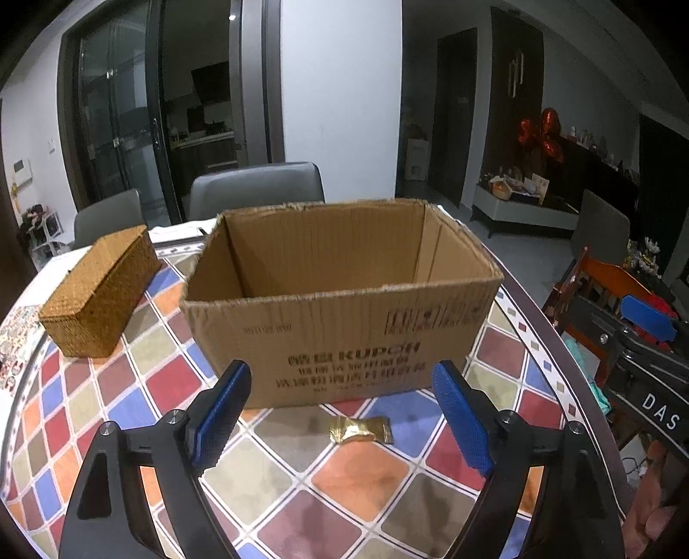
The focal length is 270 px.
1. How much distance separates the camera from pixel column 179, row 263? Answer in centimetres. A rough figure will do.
46 cm
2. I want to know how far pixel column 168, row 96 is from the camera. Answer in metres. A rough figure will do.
2.17 m
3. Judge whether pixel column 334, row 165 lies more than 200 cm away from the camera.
no
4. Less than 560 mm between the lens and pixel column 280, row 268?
yes
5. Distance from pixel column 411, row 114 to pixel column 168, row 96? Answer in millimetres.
3291 mm
